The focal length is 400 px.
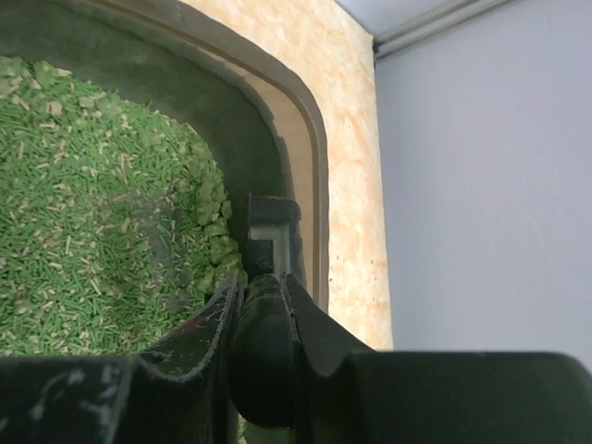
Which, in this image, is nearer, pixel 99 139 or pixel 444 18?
pixel 99 139

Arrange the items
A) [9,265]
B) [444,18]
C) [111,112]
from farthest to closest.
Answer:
[444,18], [111,112], [9,265]

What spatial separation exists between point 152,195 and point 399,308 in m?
0.440

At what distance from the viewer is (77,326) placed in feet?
0.654

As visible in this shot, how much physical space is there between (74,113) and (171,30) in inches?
3.73

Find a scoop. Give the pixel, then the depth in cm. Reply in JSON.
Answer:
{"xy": [272, 232], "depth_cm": 18.7}

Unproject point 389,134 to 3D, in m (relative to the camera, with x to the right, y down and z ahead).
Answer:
(0.146, -0.137, 0.635)

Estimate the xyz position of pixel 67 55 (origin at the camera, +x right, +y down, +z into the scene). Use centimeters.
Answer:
(-12.2, -8.9, 20.6)

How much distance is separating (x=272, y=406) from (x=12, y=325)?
0.157m

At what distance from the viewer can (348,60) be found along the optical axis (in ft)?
1.716

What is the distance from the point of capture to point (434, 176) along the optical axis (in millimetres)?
585

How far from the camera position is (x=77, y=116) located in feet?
0.716

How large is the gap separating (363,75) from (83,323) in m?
0.478

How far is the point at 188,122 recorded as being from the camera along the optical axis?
0.932ft

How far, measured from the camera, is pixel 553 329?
0.471 metres

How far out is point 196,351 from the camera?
0.250ft

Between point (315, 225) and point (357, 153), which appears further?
point (357, 153)

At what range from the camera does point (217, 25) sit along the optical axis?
17.7 centimetres
